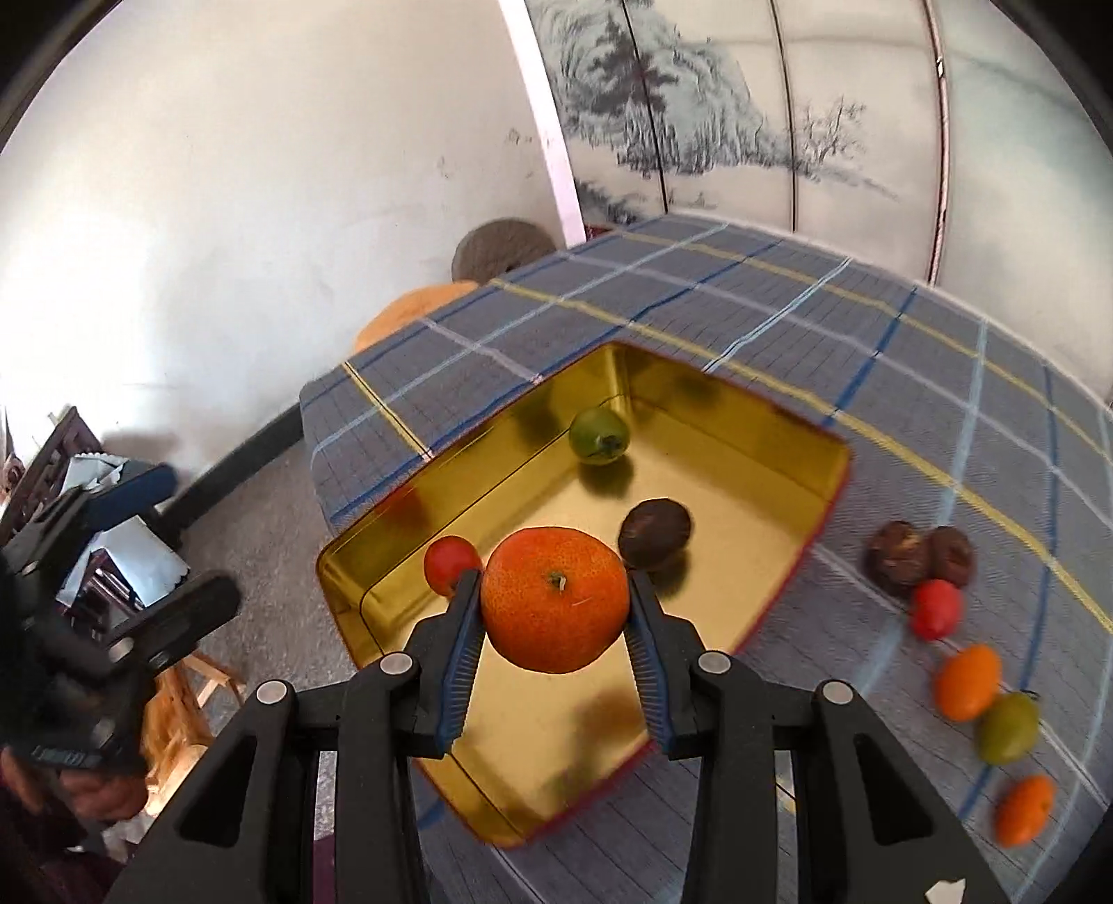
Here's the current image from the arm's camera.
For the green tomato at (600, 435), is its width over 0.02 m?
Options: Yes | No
Yes
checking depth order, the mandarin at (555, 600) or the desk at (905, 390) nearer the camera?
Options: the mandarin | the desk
the mandarin
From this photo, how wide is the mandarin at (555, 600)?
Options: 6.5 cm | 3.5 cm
3.5 cm
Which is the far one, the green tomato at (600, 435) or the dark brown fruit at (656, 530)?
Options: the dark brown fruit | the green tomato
the green tomato
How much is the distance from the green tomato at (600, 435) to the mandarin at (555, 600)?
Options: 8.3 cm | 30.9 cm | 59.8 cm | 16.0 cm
16.0 cm
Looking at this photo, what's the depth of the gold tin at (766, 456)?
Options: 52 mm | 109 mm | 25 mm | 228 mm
228 mm
